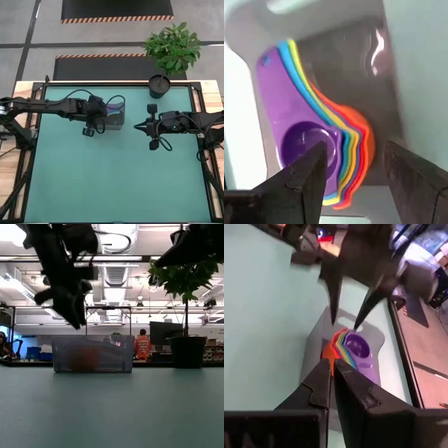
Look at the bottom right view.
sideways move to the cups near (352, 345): 5 cm right
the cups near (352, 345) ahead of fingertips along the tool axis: 22 cm
